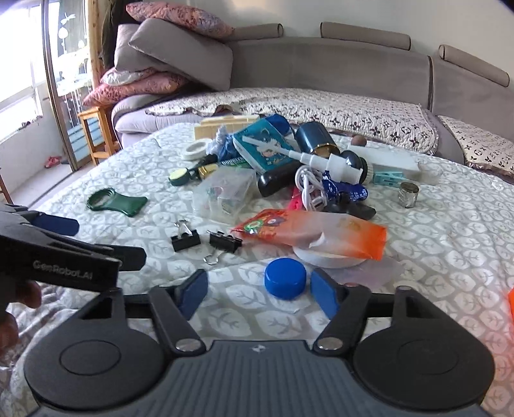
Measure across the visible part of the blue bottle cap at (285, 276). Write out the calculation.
Actual size ≈ 3.1 cm
Edges: (285, 257), (285, 300)
Size in the image = 300 − 257 = 43 px
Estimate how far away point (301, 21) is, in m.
1.16
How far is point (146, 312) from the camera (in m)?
0.08
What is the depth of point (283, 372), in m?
0.05
